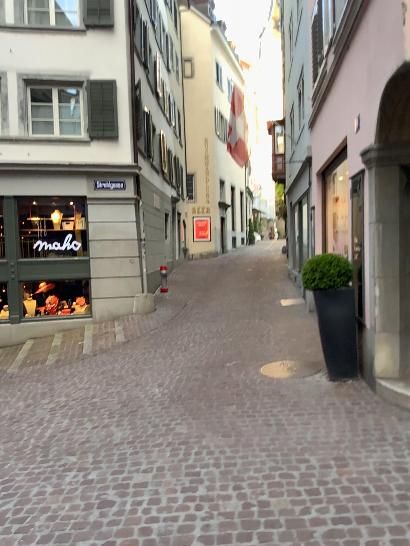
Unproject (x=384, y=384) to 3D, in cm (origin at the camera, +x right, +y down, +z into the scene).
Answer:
(164, 106, 411)

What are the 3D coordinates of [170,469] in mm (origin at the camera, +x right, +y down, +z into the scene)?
(-221, 1345, 3002)

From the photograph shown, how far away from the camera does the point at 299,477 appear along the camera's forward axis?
2.73 m

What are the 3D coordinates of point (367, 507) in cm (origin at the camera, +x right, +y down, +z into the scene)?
(85, 125, 235)

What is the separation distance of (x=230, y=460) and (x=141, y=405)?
5.23 feet

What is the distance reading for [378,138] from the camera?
414 cm

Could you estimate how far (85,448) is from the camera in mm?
3541

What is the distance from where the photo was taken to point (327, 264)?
15.9 ft

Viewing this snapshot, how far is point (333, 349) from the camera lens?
4746mm

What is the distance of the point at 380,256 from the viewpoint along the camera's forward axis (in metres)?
4.24

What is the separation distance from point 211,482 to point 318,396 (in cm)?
173

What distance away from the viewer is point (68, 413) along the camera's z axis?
441 centimetres

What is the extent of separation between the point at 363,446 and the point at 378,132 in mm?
2714

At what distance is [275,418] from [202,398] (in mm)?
904

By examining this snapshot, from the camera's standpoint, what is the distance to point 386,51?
464 centimetres

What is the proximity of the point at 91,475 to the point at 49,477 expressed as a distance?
310mm

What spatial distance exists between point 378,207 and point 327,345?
1524mm

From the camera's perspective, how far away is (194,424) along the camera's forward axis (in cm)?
377
